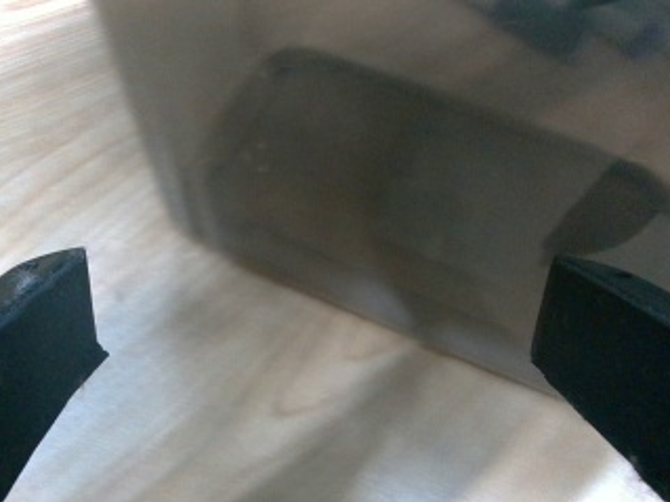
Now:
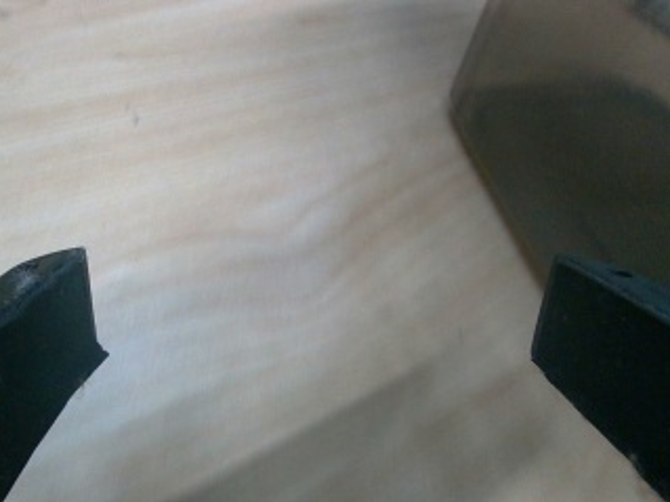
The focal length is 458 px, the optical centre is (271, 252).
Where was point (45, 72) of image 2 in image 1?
out of view
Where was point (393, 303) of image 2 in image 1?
hidden
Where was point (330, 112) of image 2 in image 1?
[26, 99]
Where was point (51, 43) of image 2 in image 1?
out of view
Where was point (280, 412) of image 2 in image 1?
out of view
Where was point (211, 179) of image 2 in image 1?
out of view
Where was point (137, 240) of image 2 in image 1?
out of view
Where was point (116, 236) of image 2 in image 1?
out of view
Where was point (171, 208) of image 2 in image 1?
out of view
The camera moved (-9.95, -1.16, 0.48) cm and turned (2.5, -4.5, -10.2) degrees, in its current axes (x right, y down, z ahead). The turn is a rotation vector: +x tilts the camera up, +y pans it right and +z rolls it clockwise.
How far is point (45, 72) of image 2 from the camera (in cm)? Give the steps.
Match in image 1: out of view, so can't triangulate
Depth ≈ 18.7 cm
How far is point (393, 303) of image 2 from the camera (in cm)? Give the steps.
Match in image 1: hidden, so can't triangulate
Depth ≈ 15.0 cm
